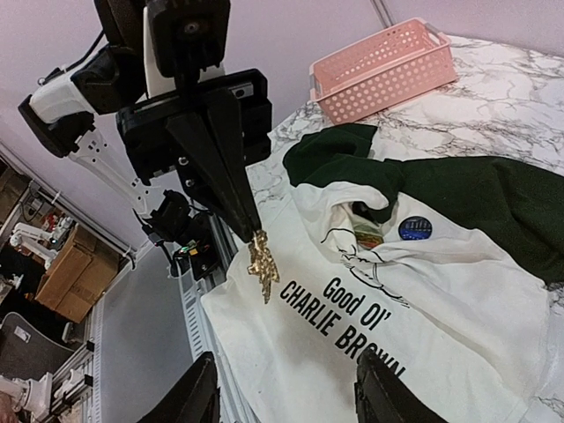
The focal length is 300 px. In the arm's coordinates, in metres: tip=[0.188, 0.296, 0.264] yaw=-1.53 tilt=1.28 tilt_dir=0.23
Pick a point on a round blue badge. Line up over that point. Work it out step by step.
Round blue badge: pixel (414, 228)
Going straight down, the gripper lands at: (414, 407)
Error right in the picture ≈ 0.052 m
Error up in the picture ≈ 0.204 m
Picture right, in the arm's axes = (cos(yaw), sin(yaw)) = (cos(-1.53), sin(-1.53)) = (0.041, -0.999)
Picture up, in the arm's axes = (-sin(yaw), cos(yaw)) = (0.999, 0.041)
Move = error right · picture right + error up · picture up = 0.052 · (0.041, -0.999) + 0.204 · (0.999, 0.041) = (0.206, -0.044) m
Target = tip + move = (0.188, 0.296) + (0.206, -0.044) = (0.394, 0.252) m
Distance to move = √(0.206² + (-0.044)²) = 0.211 m
Lined up already (within 0.02 m)? 0.211 ≥ 0.02, so no
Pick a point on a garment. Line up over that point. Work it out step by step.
Garment: pixel (423, 300)
Going straight down, the gripper lands at: (414, 407)
Error right in the picture ≈ 0.035 m
Error up in the picture ≈ 0.108 m
Picture right, in the arm's axes = (cos(yaw), sin(yaw)) = (cos(-1.53), sin(-1.53)) = (0.041, -0.999)
Picture up, in the arm's axes = (-sin(yaw), cos(yaw)) = (0.999, 0.041)
Move = error right · picture right + error up · picture up = 0.035 · (0.041, -0.999) + 0.108 · (0.999, 0.041) = (0.109, -0.031) m
Target = tip + move = (0.188, 0.296) + (0.109, -0.031) = (0.297, 0.265) m
Distance to move = √(0.109² + (-0.031)²) = 0.113 m
Lined up already (within 0.02 m)? 0.113 ≥ 0.02, so no
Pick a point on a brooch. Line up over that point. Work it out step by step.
Brooch: pixel (263, 263)
Going straight down, the gripper lands at: (414, 407)
Error right in the picture ≈ -0.019 m
Error up in the picture ≈ 0.058 m
Picture right, in the arm's axes = (cos(yaw), sin(yaw)) = (cos(-1.53), sin(-1.53)) = (0.041, -0.999)
Picture up, in the arm's axes = (-sin(yaw), cos(yaw)) = (0.999, 0.041)
Move = error right · picture right + error up · picture up = -0.019 · (0.041, -0.999) + 0.058 · (0.999, 0.041) = (0.057, 0.021) m
Target = tip + move = (0.188, 0.296) + (0.057, 0.021) = (0.245, 0.317) m
Distance to move = √(0.057² + 0.021²) = 0.061 m
Lined up already (within 0.02 m)? 0.061 ≥ 0.02, so no
